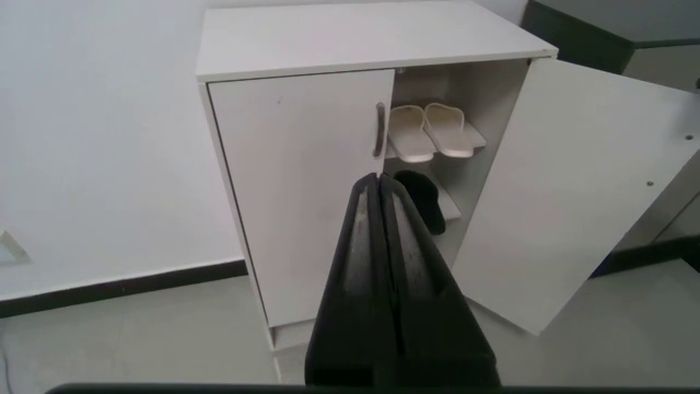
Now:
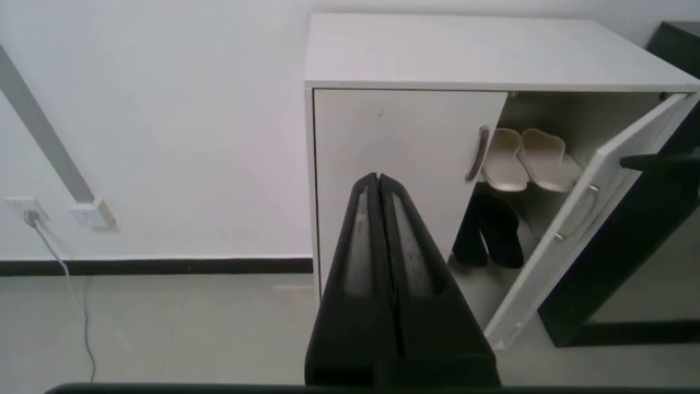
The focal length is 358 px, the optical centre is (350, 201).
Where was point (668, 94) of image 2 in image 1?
[533, 59]
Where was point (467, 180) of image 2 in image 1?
[375, 155]
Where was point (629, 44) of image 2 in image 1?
[500, 18]
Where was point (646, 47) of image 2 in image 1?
[519, 24]
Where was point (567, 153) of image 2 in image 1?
[466, 122]
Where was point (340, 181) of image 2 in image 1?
[253, 172]
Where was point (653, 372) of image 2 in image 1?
[571, 307]
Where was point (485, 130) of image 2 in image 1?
[381, 107]
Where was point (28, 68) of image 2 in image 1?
out of view
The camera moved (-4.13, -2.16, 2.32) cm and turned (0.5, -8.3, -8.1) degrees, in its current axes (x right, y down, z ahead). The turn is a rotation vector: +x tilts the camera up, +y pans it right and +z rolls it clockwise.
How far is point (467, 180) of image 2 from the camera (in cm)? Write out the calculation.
Same point in image 1: (375, 155)
Lens distortion: small
Corrected for the turn = (375, 155) rotated by (-0.5, 8.3, 8.1) degrees = (434, 165)
Disparity in x = 434 − 467 = -33 px
Pixels from centre = 434 − 350 = 84 px
Depth = (focal length × move right − pixels from centre × move ahead) / disparity = (358 × (-4.13) − 84 × 2.32) / (-33) = (-1478.54 − 194.88) / (-33) = -1673.42 / (-33) = 50.7 cm
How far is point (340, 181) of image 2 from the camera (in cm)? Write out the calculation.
Same point in image 1: (253, 172)
Lens distortion: small
Corrected for the turn = (253, 172) rotated by (-0.5, 8.3, 8.1) degrees = (311, 166)
Disparity in x = 311 − 340 = -29 px
Pixels from centre = 311 − 350 = -39 px
Depth = (focal length × move right − pixels from centre × move ahead) / disparity = (358 × (-4.13) − (-39) × 2.32) / (-29) = (-1478.54 − (-90.48)) / (-29) = -1388.06 / (-29) = 47.9 cm
